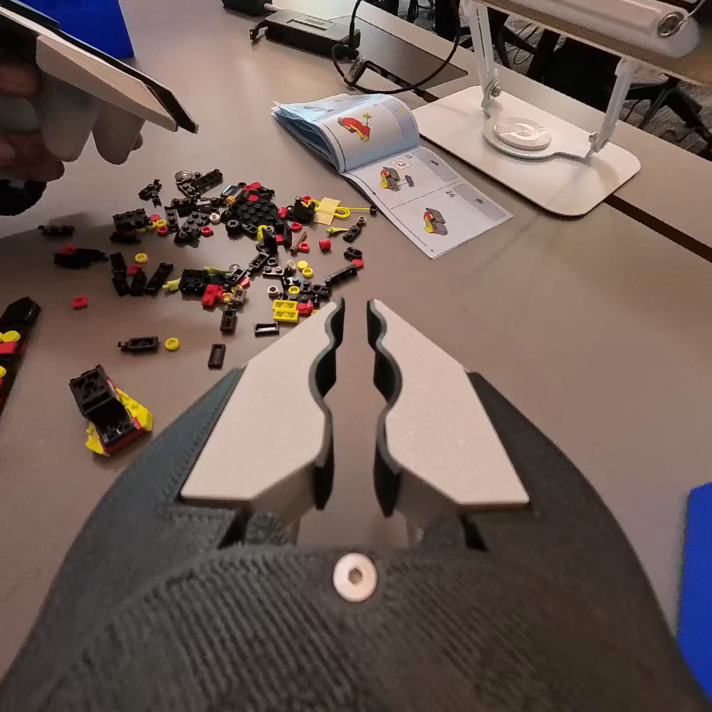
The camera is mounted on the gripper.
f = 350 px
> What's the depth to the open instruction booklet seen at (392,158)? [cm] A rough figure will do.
34
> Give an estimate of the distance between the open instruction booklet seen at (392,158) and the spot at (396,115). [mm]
43
